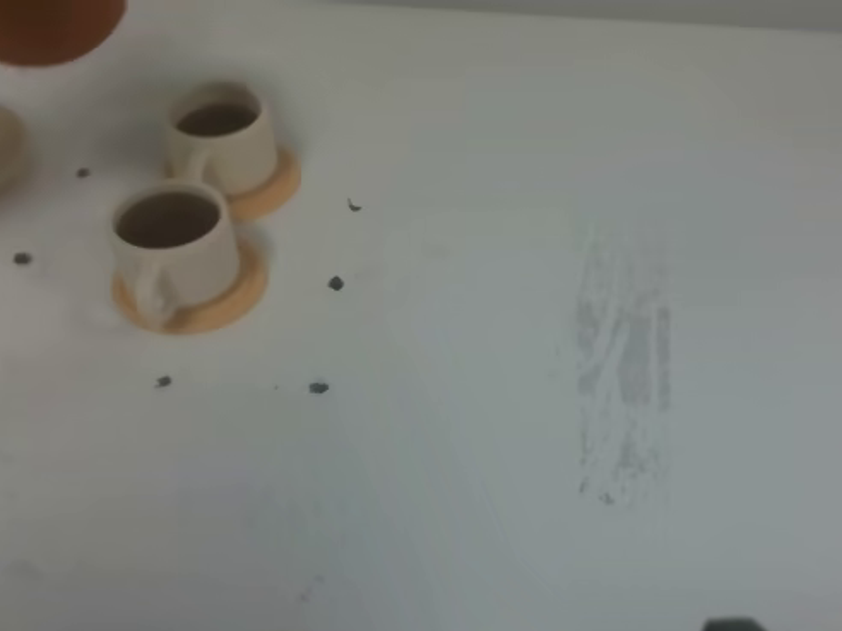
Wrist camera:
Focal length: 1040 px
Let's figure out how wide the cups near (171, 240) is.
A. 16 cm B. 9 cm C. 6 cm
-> C.
